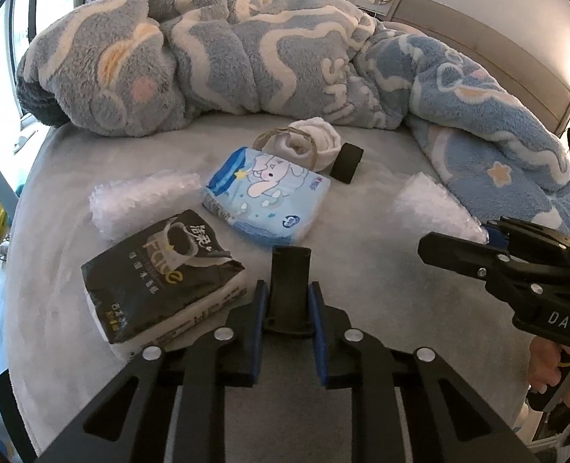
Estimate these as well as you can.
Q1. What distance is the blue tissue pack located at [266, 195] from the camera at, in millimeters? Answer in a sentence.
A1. The distance from the camera to the blue tissue pack located at [266, 195] is 154 millimeters.

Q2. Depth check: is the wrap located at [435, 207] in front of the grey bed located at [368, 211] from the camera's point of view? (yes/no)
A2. Yes

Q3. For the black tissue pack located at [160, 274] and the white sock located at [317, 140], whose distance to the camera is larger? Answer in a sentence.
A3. Checking the black tissue pack located at [160, 274] against the white sock located at [317, 140], the farther from the camera turns out to be the white sock.

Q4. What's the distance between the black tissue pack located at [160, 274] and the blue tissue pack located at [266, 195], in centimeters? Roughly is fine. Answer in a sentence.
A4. A string stretched from the black tissue pack located at [160, 274] to the blue tissue pack located at [266, 195] would measure 8 centimeters.

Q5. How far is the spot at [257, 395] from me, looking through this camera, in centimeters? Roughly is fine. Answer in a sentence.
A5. The camera is separated from the spot at [257, 395] by 9 centimeters.

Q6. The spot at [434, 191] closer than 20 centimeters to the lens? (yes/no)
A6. Yes

